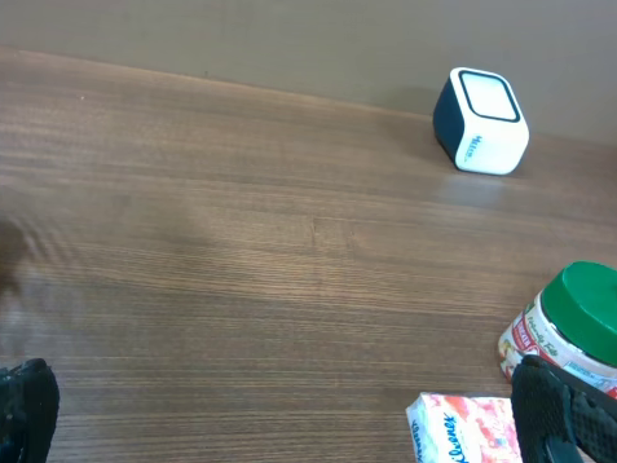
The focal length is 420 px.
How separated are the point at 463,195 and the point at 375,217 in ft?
0.436

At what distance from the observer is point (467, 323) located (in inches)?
13.15

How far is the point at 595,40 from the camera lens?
59.2cm

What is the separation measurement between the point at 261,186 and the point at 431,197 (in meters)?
0.188

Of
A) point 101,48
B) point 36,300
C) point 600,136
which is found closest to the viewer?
point 36,300

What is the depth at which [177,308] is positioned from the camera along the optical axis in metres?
0.287

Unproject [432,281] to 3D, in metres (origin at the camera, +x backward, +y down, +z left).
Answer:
(-0.364, 0.043, -0.106)

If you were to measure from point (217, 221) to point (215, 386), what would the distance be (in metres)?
0.152

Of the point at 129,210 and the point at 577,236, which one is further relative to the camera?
the point at 577,236

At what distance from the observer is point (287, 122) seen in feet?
1.729

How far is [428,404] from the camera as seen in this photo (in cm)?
24.2

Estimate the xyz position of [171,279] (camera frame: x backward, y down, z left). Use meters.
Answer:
(-0.304, 0.036, 0.101)

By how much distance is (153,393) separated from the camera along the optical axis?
0.785 feet

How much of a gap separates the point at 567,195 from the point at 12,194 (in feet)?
1.982

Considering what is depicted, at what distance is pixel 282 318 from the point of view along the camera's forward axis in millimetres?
300

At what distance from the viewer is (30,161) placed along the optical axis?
14.52 inches

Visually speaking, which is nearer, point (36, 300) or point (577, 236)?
point (36, 300)

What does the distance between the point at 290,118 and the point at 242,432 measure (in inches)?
15.70

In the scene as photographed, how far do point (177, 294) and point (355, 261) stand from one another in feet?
0.489

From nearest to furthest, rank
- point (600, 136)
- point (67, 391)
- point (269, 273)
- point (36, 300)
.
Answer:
1. point (67, 391)
2. point (36, 300)
3. point (269, 273)
4. point (600, 136)

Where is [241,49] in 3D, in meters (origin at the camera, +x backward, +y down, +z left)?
(-0.557, -0.243, 0.090)

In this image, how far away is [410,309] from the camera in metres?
0.333
